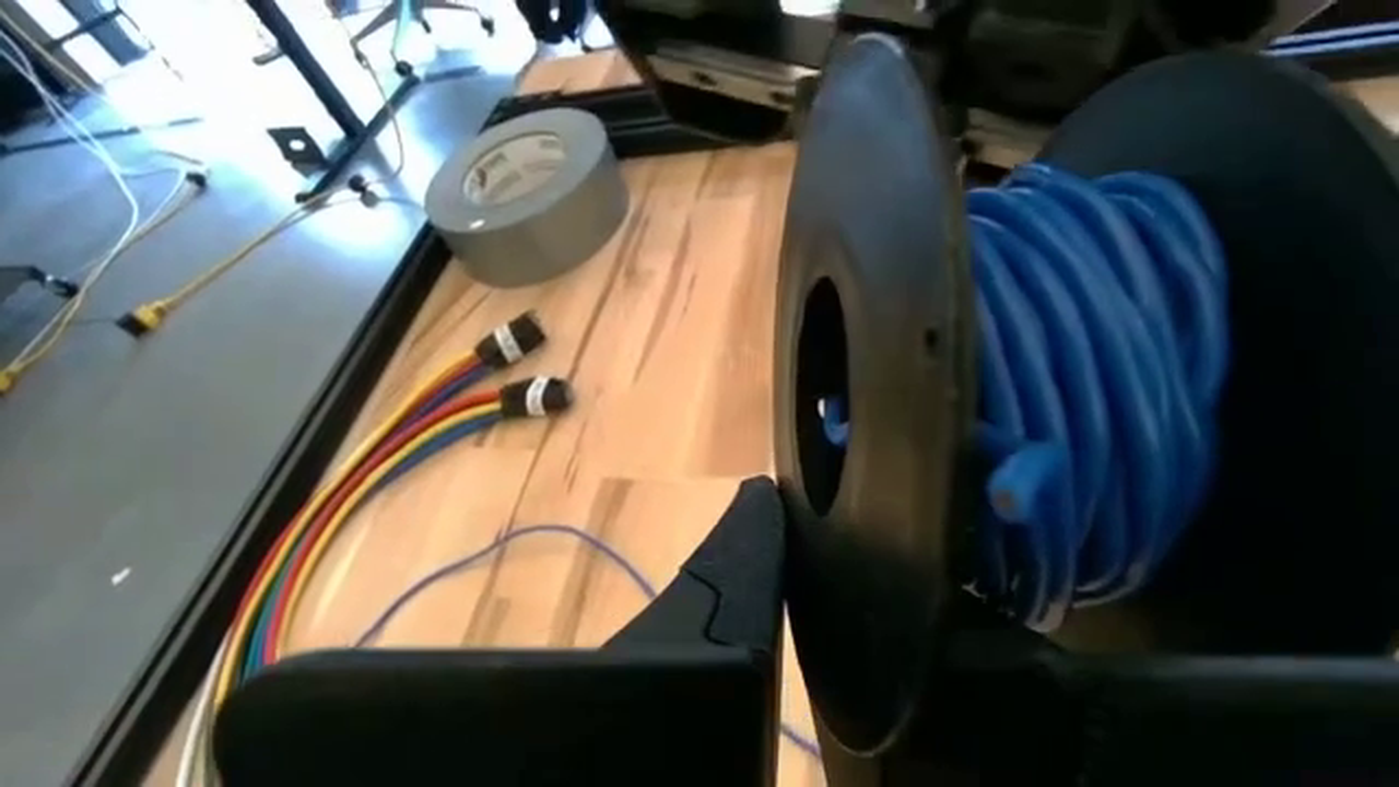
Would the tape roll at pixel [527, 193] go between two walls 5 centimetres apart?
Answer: No.
